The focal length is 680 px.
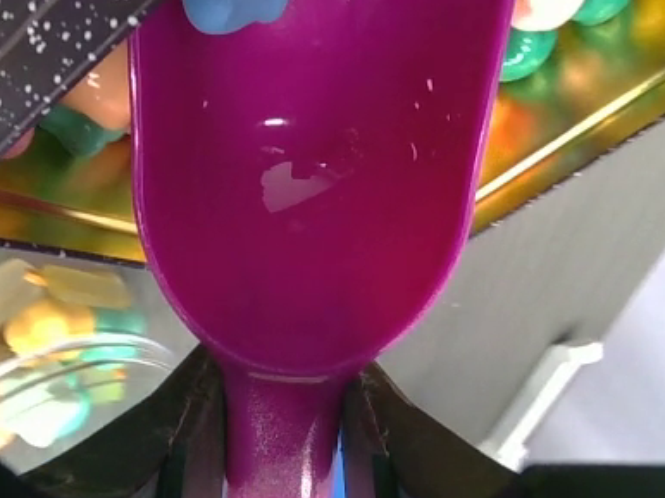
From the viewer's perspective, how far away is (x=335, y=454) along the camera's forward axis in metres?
0.130

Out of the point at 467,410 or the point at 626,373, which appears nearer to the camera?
the point at 467,410

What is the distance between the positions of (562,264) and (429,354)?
0.113 metres

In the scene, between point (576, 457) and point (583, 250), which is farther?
point (576, 457)

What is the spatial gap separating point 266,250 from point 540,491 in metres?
0.088

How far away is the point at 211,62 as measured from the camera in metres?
0.114

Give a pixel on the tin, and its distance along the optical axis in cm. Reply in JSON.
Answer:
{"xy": [4, 21], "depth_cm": 9.5}

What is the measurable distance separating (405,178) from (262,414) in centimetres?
4.9

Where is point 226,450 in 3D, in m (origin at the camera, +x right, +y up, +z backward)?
(-0.019, -0.036, -0.119)

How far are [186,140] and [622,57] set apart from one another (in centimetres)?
16.7

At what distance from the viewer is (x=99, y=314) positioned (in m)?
0.191

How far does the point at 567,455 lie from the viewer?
2.455 ft

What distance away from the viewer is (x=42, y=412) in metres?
0.187

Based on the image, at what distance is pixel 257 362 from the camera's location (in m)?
0.115

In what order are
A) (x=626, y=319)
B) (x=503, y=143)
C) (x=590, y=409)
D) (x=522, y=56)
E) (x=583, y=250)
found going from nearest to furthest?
(x=522, y=56) → (x=503, y=143) → (x=583, y=250) → (x=626, y=319) → (x=590, y=409)

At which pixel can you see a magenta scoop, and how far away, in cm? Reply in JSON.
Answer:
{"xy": [314, 159], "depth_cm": 12.0}

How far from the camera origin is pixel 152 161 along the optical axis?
115mm

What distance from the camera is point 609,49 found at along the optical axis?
0.226 metres

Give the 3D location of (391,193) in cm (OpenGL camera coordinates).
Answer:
(1.0, 0.9, -11.9)
